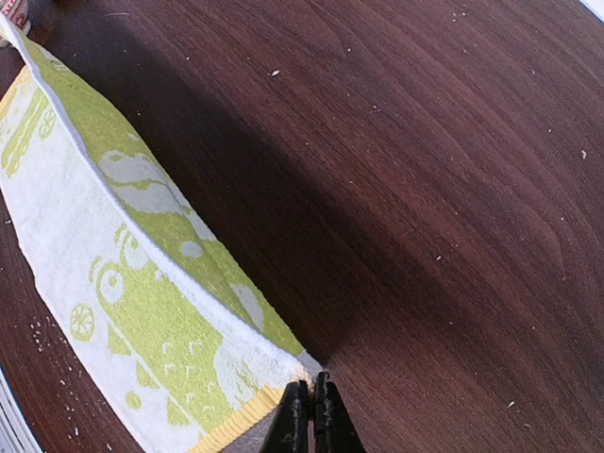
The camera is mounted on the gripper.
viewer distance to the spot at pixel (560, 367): 0.145 metres.
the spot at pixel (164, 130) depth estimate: 0.211 metres.
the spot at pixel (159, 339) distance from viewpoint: 0.186 metres.
